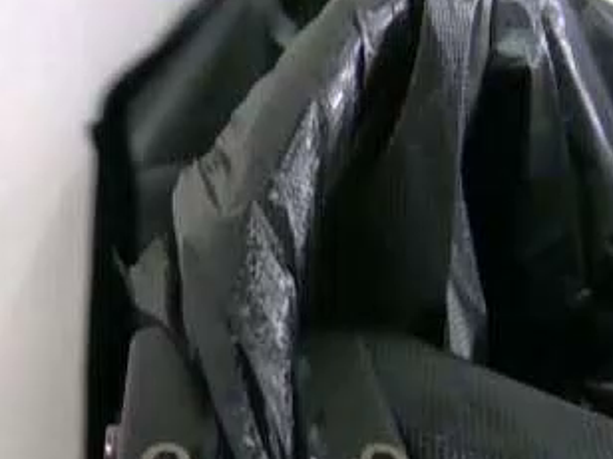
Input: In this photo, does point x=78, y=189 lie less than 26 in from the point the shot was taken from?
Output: yes
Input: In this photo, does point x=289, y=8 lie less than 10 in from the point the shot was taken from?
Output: no
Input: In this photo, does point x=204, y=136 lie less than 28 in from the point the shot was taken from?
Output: yes
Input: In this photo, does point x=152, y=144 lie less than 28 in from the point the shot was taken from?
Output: yes
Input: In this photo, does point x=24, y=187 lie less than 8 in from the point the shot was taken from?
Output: no
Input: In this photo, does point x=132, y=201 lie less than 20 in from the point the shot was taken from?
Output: yes
